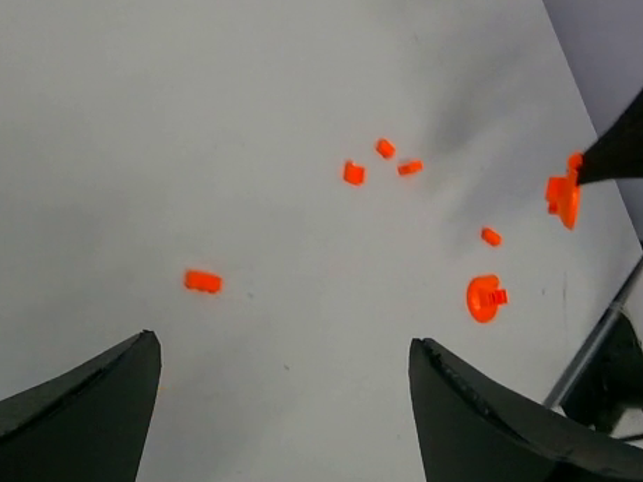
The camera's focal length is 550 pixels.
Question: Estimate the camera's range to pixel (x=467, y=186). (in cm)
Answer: Approx. 57.0 cm.

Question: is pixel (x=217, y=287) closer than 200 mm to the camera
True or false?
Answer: False.

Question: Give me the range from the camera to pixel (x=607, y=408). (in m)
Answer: Approx. 0.634 m.

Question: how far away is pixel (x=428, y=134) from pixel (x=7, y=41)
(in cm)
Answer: Approx. 36.6 cm.

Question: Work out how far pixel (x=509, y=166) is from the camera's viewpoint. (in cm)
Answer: Approx. 62.6 cm.

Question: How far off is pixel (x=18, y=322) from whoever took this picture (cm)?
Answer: Approx. 29.5 cm.

